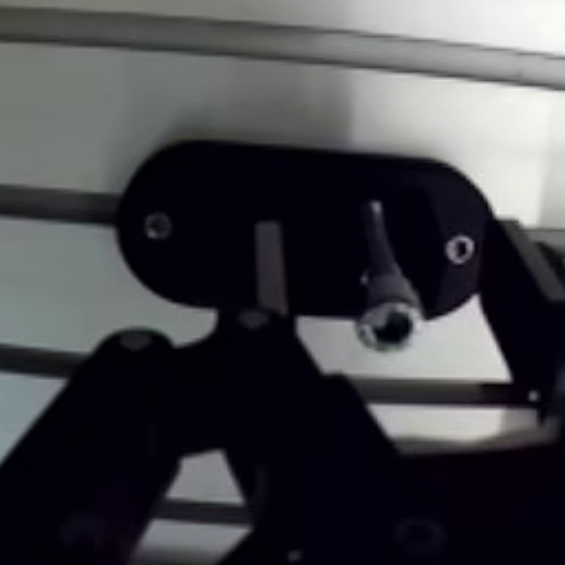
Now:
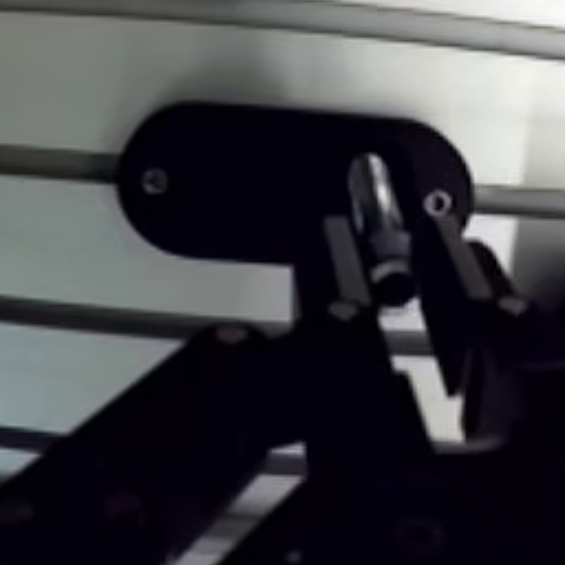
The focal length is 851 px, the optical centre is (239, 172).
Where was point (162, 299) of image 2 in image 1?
hidden
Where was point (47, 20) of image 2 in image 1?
[34, 50]
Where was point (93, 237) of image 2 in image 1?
[84, 282]
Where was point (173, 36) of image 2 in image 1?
[169, 67]
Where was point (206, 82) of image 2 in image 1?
[205, 117]
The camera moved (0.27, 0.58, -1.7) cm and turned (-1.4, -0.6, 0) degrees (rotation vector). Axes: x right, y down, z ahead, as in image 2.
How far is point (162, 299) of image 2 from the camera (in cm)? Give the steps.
Same point in image 1: hidden, so can't triangulate
Depth by eye ≈ 26.2 cm
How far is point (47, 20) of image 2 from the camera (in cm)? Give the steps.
Same point in image 1: (34, 50)
Lens distortion: too large to triangulate
Depth by eye ≈ 24.0 cm
